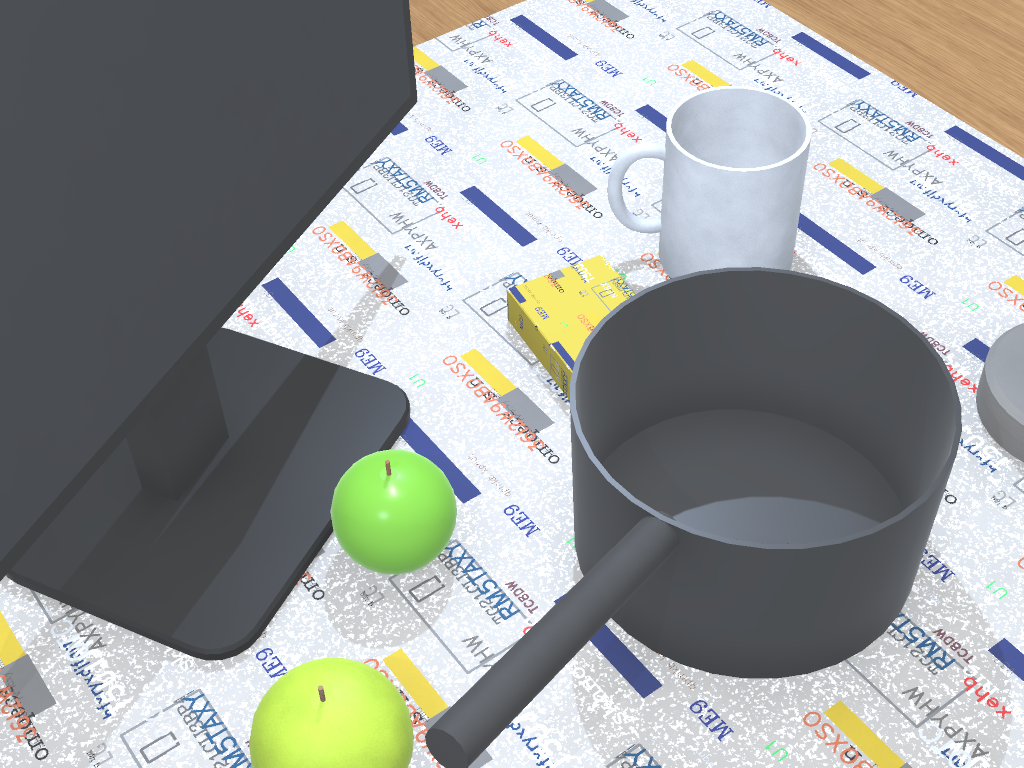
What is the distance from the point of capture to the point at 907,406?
804 mm

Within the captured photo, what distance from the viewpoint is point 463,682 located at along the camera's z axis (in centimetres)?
76.5

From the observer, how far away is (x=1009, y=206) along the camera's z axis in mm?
1027

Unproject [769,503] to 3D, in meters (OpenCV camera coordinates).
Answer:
(0.149, 0.069, 0.839)

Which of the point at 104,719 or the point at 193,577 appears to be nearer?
the point at 104,719

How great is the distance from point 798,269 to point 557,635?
44.1 centimetres

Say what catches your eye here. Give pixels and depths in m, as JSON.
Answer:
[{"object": "monitor", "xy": [144, 271], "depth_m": 0.727}]

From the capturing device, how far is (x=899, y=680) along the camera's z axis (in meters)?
0.759

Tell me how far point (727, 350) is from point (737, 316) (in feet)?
0.089

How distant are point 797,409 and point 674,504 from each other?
10.3 cm

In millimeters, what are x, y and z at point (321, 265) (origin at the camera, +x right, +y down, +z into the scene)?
(-132, -82, 1002)

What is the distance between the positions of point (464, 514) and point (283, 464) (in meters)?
0.113

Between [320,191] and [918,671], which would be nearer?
[918,671]

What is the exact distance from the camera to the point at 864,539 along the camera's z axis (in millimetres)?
684

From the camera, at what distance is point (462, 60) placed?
3.850 ft

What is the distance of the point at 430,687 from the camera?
76.3 cm

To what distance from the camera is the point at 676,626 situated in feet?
2.450

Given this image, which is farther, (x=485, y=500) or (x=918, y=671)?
(x=485, y=500)
